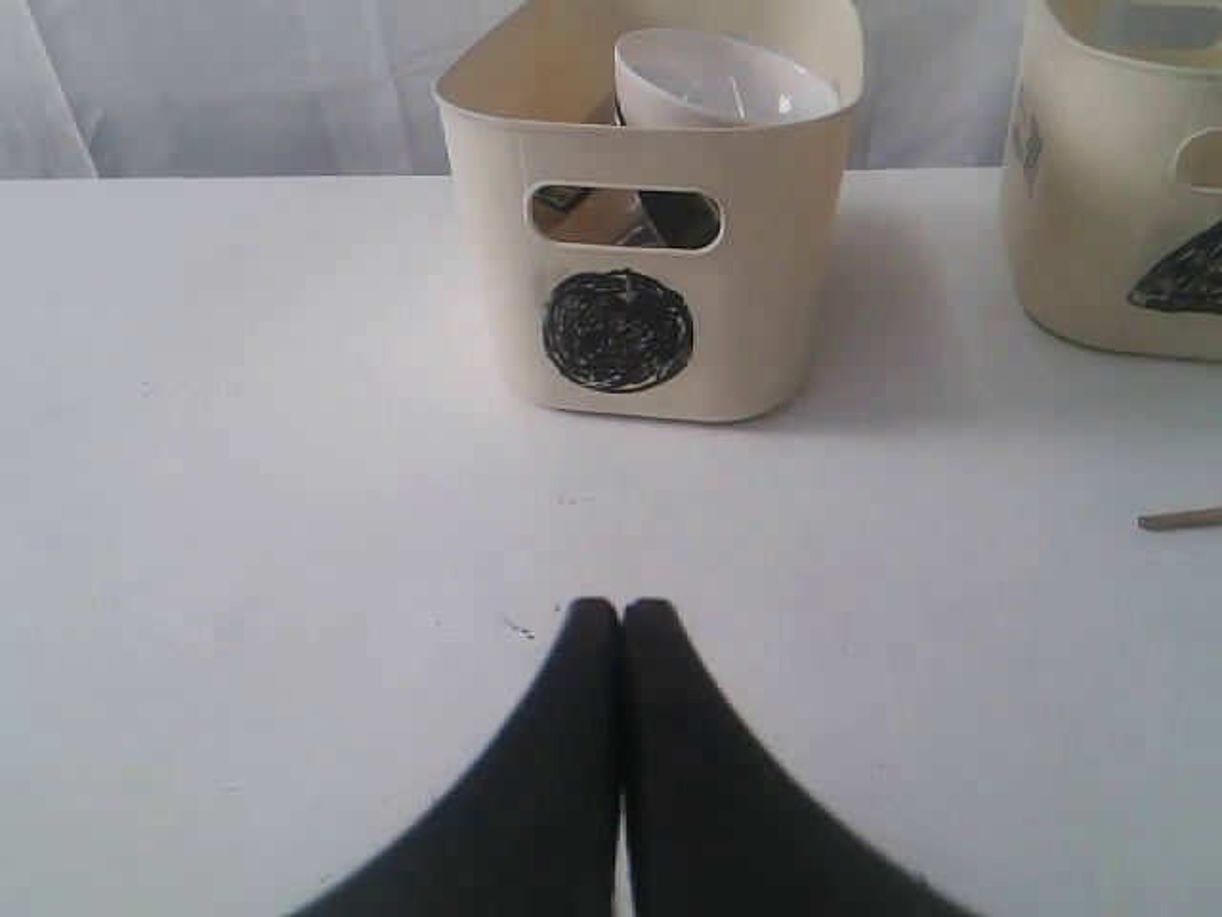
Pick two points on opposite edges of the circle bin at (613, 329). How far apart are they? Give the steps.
Actual size ≈ 15.6 cm
Opposite edges: (461, 211), (835, 211)
Size in the image = 835 - 461 = 374 px
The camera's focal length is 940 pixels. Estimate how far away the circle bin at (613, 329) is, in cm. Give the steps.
Depth = focal length × actual size / size in the image = 940 × 15.6 / 374 = 39.2 cm
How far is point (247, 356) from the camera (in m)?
0.501
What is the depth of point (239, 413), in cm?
45.6
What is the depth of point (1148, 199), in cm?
42.4
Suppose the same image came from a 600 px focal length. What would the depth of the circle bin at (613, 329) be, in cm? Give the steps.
Depth = focal length × actual size / size in the image = 600 × 15.6 / 374 = 25.0 cm
